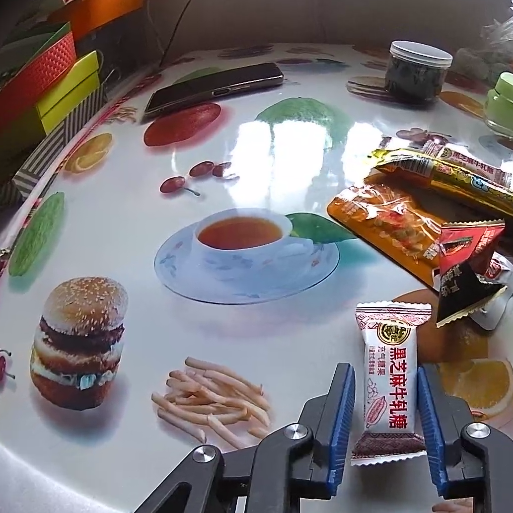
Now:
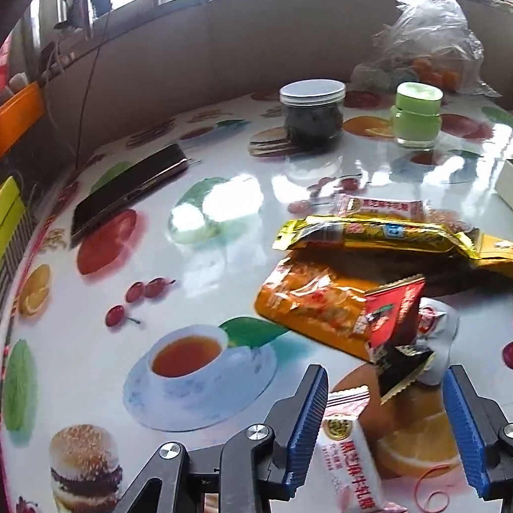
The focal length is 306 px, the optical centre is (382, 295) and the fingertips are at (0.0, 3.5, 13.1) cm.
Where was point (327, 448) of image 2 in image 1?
[375, 349]
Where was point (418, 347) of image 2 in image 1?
[488, 280]
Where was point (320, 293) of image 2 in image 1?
[398, 212]
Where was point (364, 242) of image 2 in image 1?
[449, 185]
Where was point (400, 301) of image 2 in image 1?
[480, 236]
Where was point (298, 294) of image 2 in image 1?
[376, 208]
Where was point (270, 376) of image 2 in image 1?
[327, 273]
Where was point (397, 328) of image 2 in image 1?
[473, 255]
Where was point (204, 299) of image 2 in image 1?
[274, 190]
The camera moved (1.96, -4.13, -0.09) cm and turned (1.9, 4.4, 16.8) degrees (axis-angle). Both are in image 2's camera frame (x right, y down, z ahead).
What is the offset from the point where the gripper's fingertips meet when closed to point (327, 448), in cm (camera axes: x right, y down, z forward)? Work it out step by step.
Same point in image 1: (375, 349)
Lens distortion: too large to triangulate
Depth ≈ 12.5 cm
Right of the camera ≈ -2.5 cm
Down from the camera ≈ 6.9 cm
Offset = (right, down, depth) - fingertips = (-2.5, 6.9, 12.5) - (0.0, 3.5, 13.1) = (-2.5, 3.4, -0.6) cm
Is that point where the fingertips would close? no
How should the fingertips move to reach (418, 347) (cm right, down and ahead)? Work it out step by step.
Same point in image 1: (488, 280)
Lens distortion: small
Without the rotation = (488, 280) rotated by (-1.9, -4.4, -16.8) degrees = (455, 264)
Shift in y = 264 - 347 = -83 px
Pixels from centre = 264 - 295 = -31 px
Depth = (focal length × move down - pixels from centre × move ahead) / shift = (306 × (-4.13) - (-31) × (-0.09)) / (-83) = (-1263.78 - 2.79) / (-83) = -1266.57 / (-83) = 15.3 cm
Right of the camera = (x - centre x) × depth / focal length = (418 - 382) × 15.3 / 306 = 1.8 cm
Down from the camera = (y - centre y) × depth / focal length = (347 - 295) × 15.3 / 306 = 2.6 cm
Offset = (right, down, depth) - fingertips = (1.8, 2.6, 15.3) - (0.0, 3.5, 13.1) = (1.8, -0.9, 2.2) cm
Is that point where the fingertips would close? no
